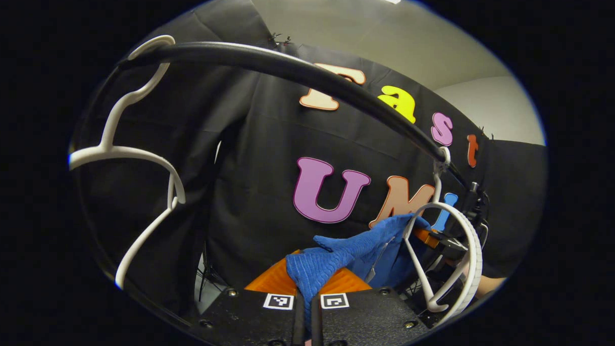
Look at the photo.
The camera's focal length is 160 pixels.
depth at pixel (x=354, y=202) (inches)	25
nearest pick (pixel (x=291, y=238), pixel (x=238, y=115))	pixel (x=238, y=115)
pixel (x=217, y=165) z distance from camera (inches)	24
3D distance between pixel (x=238, y=115) and pixel (x=291, y=141) (inches)	10
pixel (x=234, y=130) depth (inches)	23
